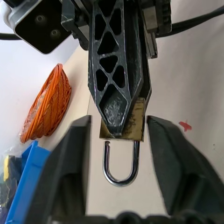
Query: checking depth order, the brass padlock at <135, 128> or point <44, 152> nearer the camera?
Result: brass padlock at <135, 128>
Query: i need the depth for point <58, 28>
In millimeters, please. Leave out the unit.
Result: 147
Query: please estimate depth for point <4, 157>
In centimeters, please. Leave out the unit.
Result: 48.6
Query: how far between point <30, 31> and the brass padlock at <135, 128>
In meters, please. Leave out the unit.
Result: 0.110
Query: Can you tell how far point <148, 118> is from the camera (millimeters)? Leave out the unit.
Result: 110
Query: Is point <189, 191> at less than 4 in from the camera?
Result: yes
